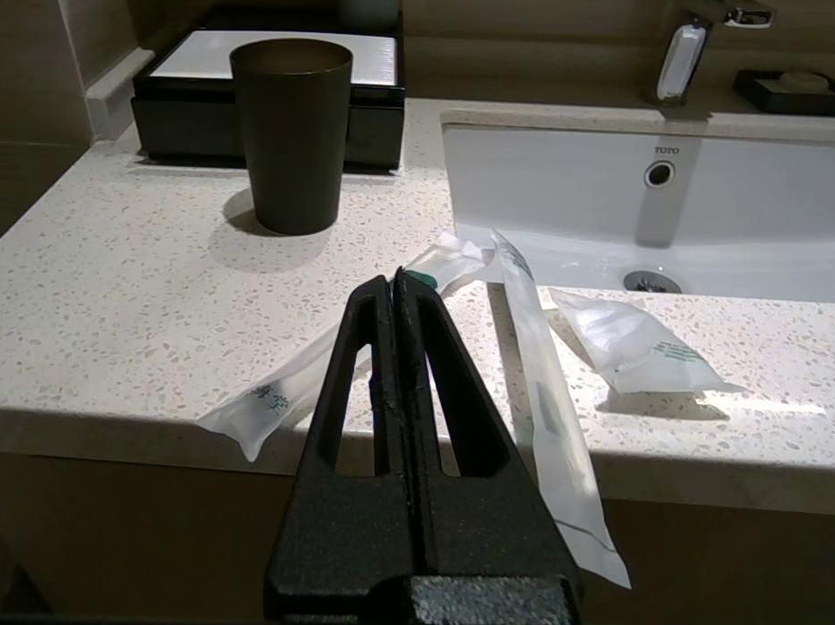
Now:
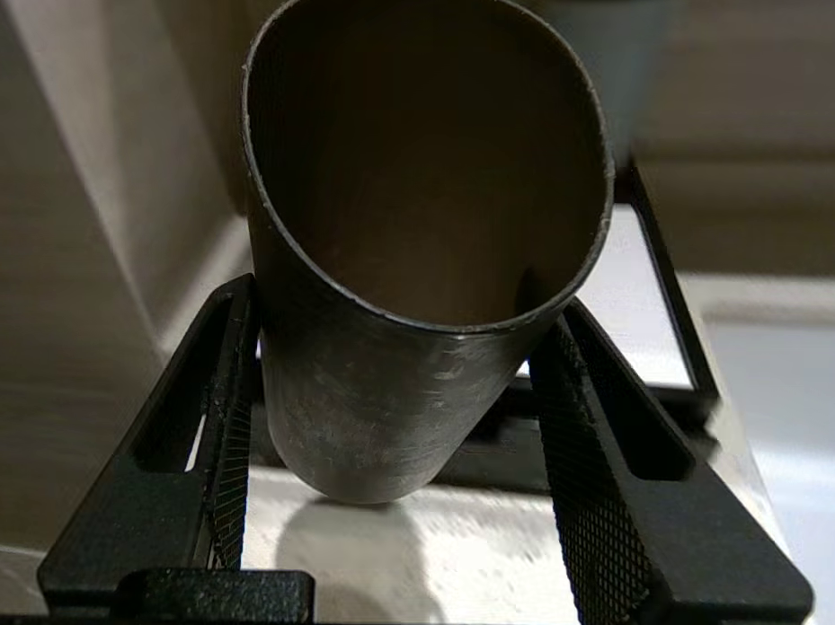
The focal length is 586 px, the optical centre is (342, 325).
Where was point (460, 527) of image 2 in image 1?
hidden
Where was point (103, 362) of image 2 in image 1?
[44, 110]
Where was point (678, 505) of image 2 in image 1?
on the gripper
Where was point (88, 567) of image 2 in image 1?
on the gripper
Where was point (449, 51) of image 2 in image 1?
out of view
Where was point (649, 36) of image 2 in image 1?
out of view
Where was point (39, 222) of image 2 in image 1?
out of view
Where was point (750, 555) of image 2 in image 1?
on the gripper
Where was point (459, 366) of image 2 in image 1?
on the gripper
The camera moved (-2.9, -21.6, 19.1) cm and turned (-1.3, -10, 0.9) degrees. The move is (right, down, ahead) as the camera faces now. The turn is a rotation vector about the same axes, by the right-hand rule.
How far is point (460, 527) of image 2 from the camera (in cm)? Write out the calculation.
In image 1: hidden, so can't triangulate
Depth by eye ≈ 26.3 cm
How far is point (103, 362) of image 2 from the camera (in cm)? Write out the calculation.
In image 1: (44, 110)
Lens distortion: small
Without the rotation = (44, 110) rotated by (1.3, 10, -0.9) degrees = (158, 114)
Parallax in y = 114 − 362 = -248 px
Pixels from centre = 114 − 325 = -211 px
Depth = (focal length × move down − pixels from centre × move ahead) / parallax = (586 × (-21.6) − (-211) × 19.1) / (-248) = (-12657.6 − (-4030.1)) / (-248) = -8627.5 / (-248) = 34.8 cm
